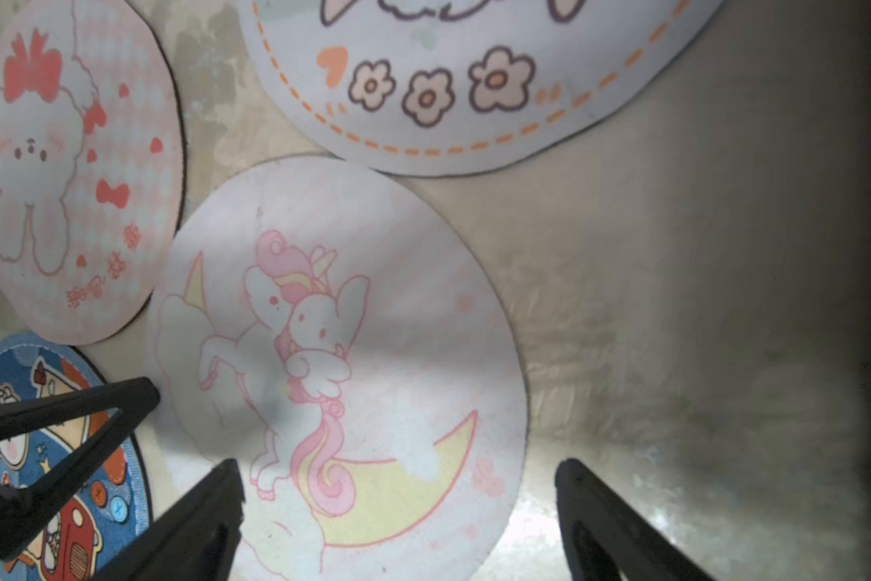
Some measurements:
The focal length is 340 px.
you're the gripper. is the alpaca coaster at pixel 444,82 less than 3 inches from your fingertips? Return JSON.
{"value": false}

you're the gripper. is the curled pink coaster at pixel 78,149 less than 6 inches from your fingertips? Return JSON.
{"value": false}

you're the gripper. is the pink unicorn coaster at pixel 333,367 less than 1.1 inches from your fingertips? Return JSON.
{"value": false}

